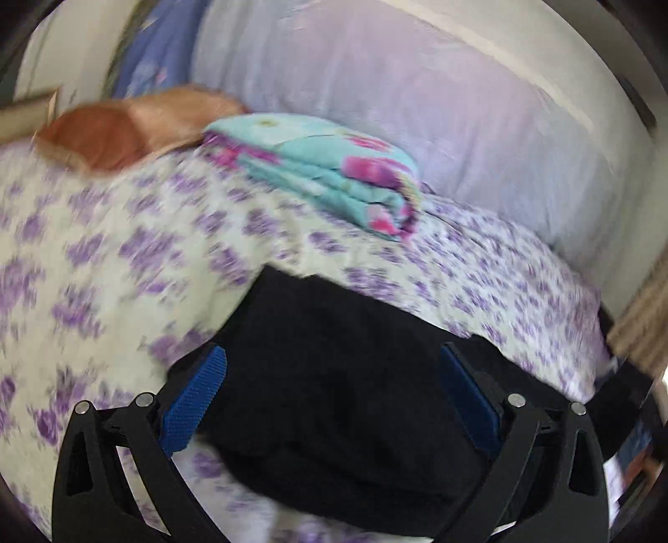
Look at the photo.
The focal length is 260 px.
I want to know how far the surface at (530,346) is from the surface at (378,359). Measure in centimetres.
41.0 centimetres
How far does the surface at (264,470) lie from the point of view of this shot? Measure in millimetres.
104 millimetres
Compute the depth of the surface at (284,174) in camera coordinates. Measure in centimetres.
42.0 centimetres
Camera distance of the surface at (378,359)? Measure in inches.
7.1 inches
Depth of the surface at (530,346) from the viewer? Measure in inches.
14.6 inches
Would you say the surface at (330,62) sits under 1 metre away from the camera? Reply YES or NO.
YES
